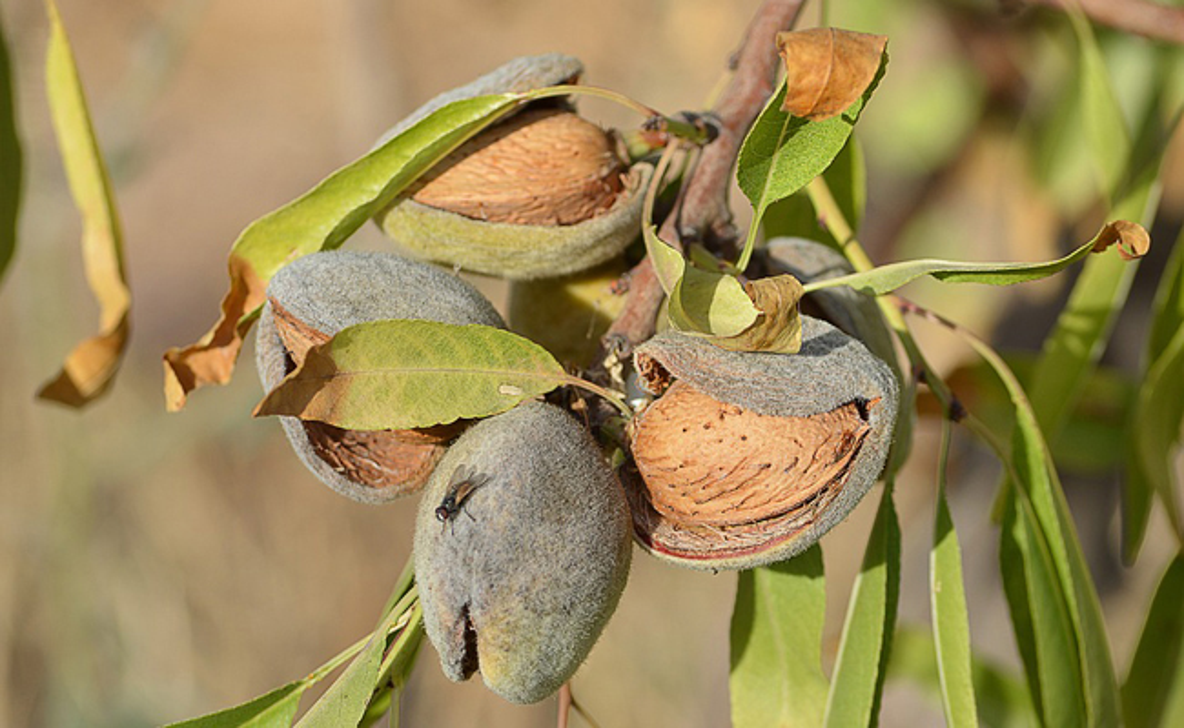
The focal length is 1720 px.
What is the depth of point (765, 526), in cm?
21.8
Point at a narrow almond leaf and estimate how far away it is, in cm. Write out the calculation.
Position in the image: (317, 232)
Opposite edges: (164, 374), (510, 93)
Apparent size = √((510 − 164)² + (374 − 93)²) = 446 px
Actual size ≈ 6.2 cm
Distance = focal length × actual size / apparent size = 1720 × 6.2 / 446 = 23.9 cm
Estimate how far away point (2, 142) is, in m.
0.30
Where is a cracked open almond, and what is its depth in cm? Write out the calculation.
Position in the image: (521, 186)
Opposite edges: (383, 226), (645, 164)
Apparent size = √((645 − 383)² + (226 − 164)²) = 269 px
Actual size ≈ 3.8 cm
Distance = focal length × actual size / apparent size = 1720 × 3.8 / 269 = 24.3 cm
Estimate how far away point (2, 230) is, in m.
0.29
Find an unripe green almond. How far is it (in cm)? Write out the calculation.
Position in the image: (521, 552)
Opposite edges: (507, 697), (536, 403)
Apparent size = √((536 − 507)² + (697 − 403)²) = 295 px
Actual size ≈ 3.6 cm
Distance = focal length × actual size / apparent size = 1720 × 3.6 / 295 = 21.0 cm
